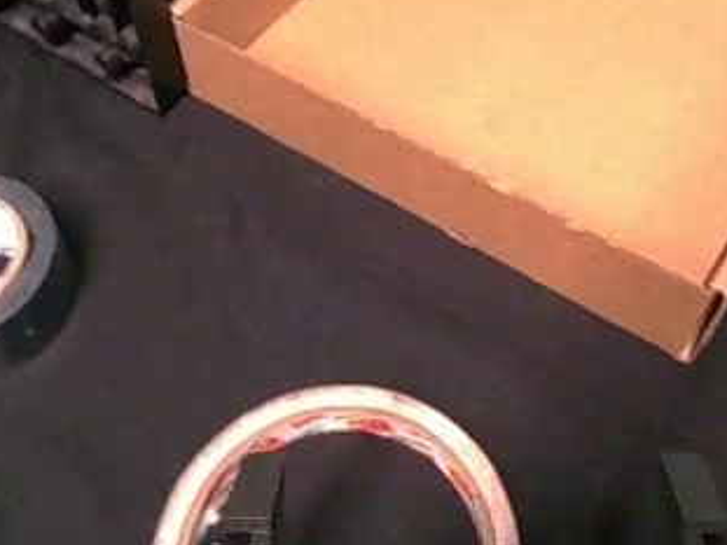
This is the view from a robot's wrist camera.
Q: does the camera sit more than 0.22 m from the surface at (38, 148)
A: Yes
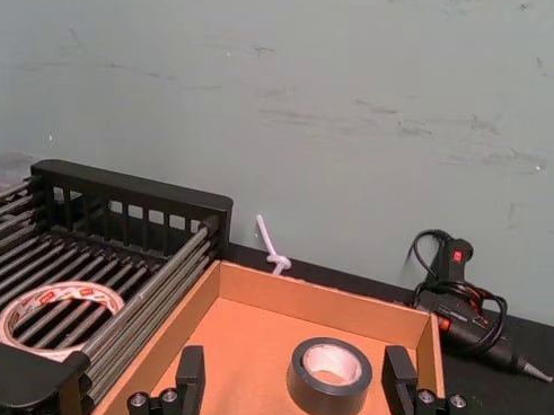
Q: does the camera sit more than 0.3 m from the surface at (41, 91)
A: Yes
